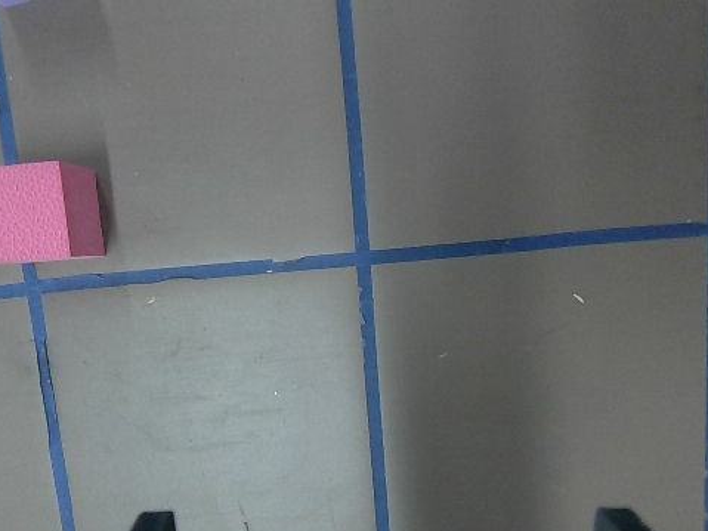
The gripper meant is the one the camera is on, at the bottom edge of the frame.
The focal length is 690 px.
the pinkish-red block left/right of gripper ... left
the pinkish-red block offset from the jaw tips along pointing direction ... 291 millimetres
